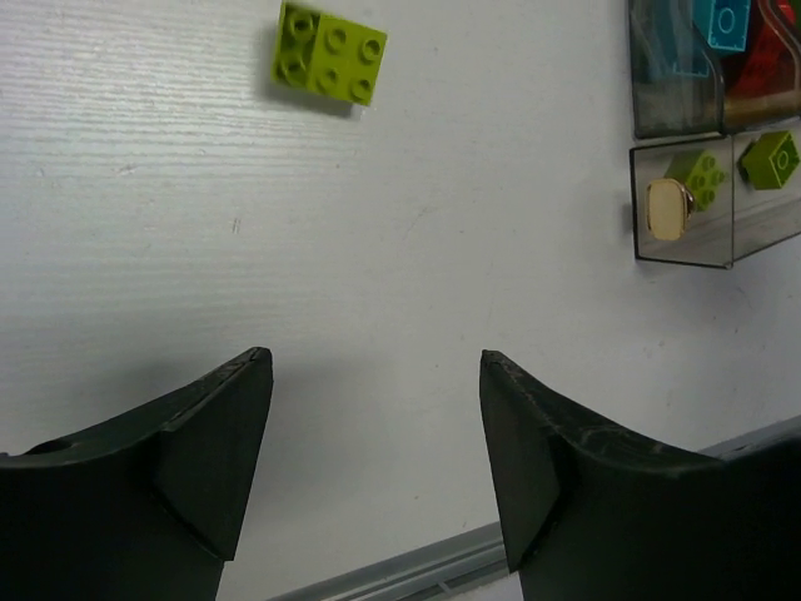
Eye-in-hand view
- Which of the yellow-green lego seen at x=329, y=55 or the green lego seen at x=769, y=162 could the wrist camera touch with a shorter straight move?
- The yellow-green lego
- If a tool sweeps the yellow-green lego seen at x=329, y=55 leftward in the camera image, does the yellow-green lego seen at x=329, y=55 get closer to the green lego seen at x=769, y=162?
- No
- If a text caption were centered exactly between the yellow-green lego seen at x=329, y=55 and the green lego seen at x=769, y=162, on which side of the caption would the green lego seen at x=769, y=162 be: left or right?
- Right
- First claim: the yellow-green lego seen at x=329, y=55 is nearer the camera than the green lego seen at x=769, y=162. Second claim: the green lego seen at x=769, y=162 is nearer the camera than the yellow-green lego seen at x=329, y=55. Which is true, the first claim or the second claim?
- The first claim
